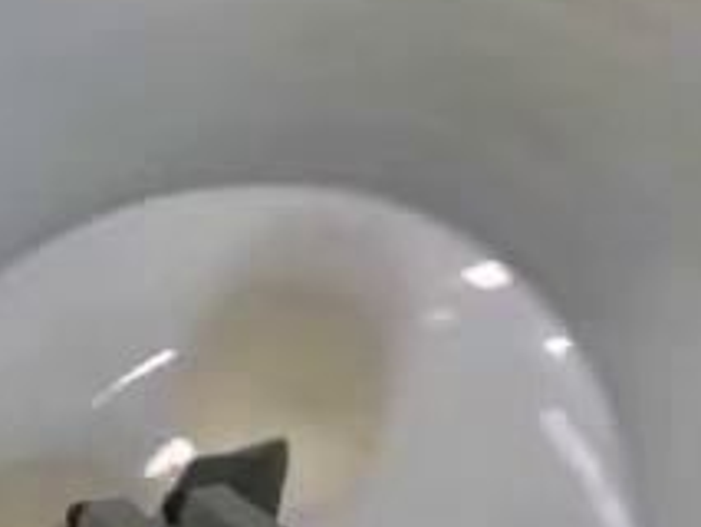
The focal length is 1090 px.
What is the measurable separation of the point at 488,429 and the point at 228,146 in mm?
156

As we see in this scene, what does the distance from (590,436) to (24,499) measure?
0.220m

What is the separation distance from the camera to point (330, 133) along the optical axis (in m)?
0.429

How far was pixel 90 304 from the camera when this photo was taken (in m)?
0.398

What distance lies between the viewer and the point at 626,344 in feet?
1.553

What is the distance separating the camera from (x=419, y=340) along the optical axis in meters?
0.437

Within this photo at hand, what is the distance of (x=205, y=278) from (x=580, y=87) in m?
0.177

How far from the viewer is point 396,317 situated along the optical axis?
43.3cm

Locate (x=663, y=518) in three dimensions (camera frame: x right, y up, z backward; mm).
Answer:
(143, -116, -486)

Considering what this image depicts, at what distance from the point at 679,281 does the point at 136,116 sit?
9.61 inches

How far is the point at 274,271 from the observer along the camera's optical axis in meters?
0.415

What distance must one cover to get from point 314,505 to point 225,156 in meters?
0.142

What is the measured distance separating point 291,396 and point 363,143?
10.3 centimetres

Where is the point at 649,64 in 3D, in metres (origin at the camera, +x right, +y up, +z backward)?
(0.132, 0.087, -0.462)

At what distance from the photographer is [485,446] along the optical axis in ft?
1.478

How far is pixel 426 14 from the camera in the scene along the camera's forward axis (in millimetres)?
434

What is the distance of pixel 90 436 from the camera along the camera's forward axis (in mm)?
412

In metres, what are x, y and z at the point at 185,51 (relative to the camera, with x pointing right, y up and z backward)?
(-0.060, 0.080, -0.412)
